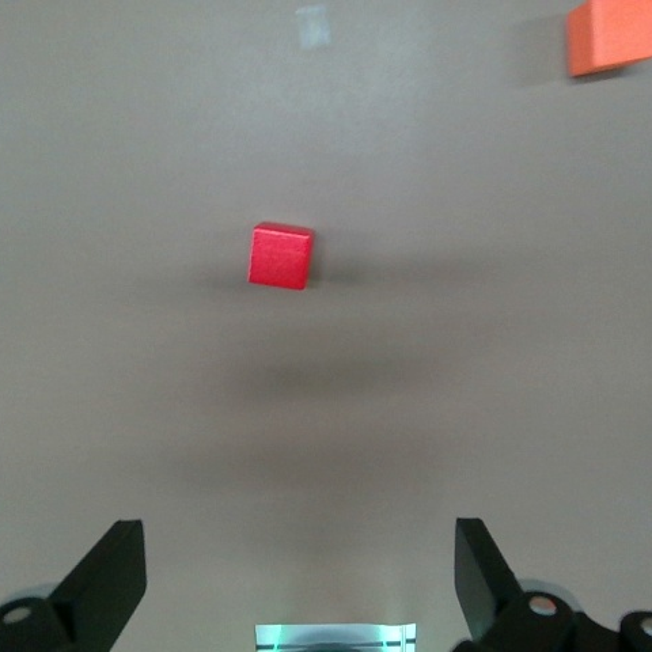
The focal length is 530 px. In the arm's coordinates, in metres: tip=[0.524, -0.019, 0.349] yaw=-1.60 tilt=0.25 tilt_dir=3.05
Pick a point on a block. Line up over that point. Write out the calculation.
Block: pixel (611, 34)
Spot straight below the gripper: (328, 274)
Gap right in the picture ≈ 0.219 m
Gap up in the picture ≈ 0.189 m
Picture right, in the arm's axes = (cos(yaw), sin(yaw)) = (cos(-1.60), sin(-1.60)) = (-0.029, -1.000)
Picture up, in the arm's axes = (-sin(yaw), cos(yaw)) = (1.000, -0.029)
Move = gap right · picture right + gap up · picture up = 0.219 · (-0.029, -1.000) + 0.189 · (1.000, -0.029) = (0.183, -0.224) m
New position = tip + move = (0.524, -0.019) + (0.183, -0.224) = (0.707, -0.243) m
Length of the move = √(0.183² + (-0.224)²) = 0.289 m
Lined up before the move (within 0.02 m)? 0.289 ≥ 0.02, so no
